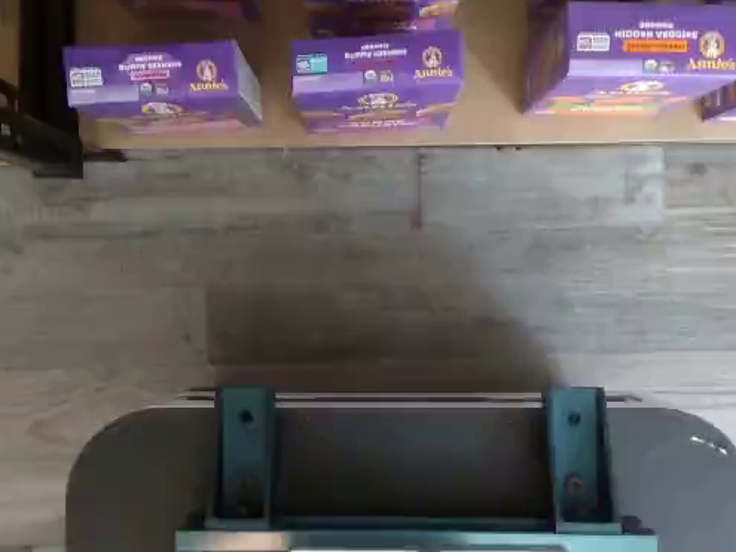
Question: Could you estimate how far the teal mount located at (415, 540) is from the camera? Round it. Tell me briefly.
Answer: About 24 inches from the camera.

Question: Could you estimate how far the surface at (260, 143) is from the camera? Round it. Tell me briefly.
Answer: About 37 inches from the camera.

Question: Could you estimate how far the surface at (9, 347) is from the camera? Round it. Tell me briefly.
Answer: About 40 inches from the camera.

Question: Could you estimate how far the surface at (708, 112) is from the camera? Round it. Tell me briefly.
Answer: About 36 inches from the camera.

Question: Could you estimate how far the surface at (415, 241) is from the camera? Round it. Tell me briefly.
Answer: About 40 inches from the camera.

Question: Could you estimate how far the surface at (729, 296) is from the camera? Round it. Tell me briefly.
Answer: About 40 inches from the camera.

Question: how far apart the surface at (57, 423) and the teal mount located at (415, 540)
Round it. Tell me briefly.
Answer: They're about 22 inches apart.

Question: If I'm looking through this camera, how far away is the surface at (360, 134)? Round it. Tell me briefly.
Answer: The depth is 37 inches.

